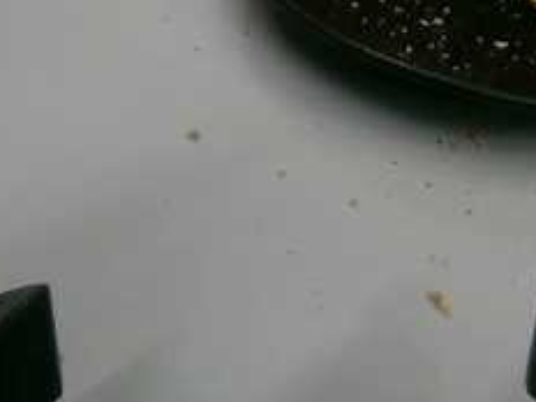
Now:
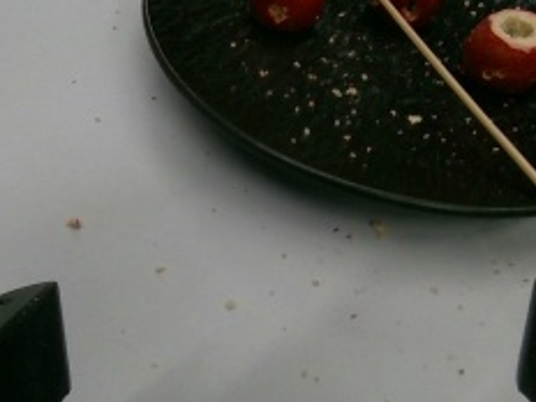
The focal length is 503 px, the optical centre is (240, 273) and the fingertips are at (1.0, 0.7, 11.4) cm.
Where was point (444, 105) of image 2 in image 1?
[525, 34]
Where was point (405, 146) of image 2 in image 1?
[498, 66]
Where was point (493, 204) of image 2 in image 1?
out of view
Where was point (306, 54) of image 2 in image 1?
out of view
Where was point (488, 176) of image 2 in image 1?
out of view
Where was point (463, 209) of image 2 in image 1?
out of view
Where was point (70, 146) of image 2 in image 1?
[175, 71]
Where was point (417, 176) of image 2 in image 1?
[517, 84]
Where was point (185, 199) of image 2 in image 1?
[294, 116]
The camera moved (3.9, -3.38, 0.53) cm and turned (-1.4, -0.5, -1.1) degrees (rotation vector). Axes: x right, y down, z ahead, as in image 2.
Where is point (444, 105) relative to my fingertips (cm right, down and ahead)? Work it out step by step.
In image 1: (525, 34)
Lens distortion: small
With the camera's turn undone = (525, 34) rotated by (1.4, 0.5, 1.1) degrees = (539, 23)
Disparity in x = 539 − 444 = 95 px
Pixels from centre = 539 − 240 = 299 px
Depth = (focal length × move right − pixels from centre × move ahead) ÷ disparity = (503 × 3.9 − 299 × 0.53) ÷ 95 = (1961.7 − 158.47) ÷ 95 = 1803.23 ÷ 95 = 19.0 cm
Right of the camera = (x − centre x) × depth ÷ focal length = (444 − 240) × 19.0 ÷ 503 = 7.7 cm
Down from the camera = (y − centre y) × depth ÷ focal length = (105 − 273) × 19.0 ÷ 503 = -6.3 cm
Offset = (right, down, depth) − fingertips = (7.7, -6.3, 19.0) − (1.0, 0.7, 11.4) = (6.7, -7.0, 7.6) cm
Between the fingers? no
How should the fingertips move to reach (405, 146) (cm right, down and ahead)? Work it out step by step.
In image 1: (498, 66)
Lens distortion: small
With the camera's turn undone = (498, 66) rotated by (1.4, 0.5, 1.1) degrees = (510, 56)
Disparity in x = 510 − 405 = 105 px
Pixels from centre = 510 − 240 = 270 px
Depth = (focal length × move right − pixels from centre × move ahead) ÷ disparity = (503 × 3.9 − 270 × 0.53) ÷ 105 = (1961.7 − 143.1) ÷ 105 = 1818.6 ÷ 105 = 17.3 cm
Right of the camera = (x − centre x) × depth ÷ focal length = (405 − 240) × 17.3 ÷ 503 = 5.7 cm
Down from the camera = (y − centre y) × depth ÷ focal length = (146 − 273) × 17.3 ÷ 503 = -4.4 cm
Offset = (right, down, depth) − fingertips = (5.7, -4.4, 17.3) − (1.0, 0.7, 11.4) = (4.7, -5.1, 5.9) cm
Between the fingers? no
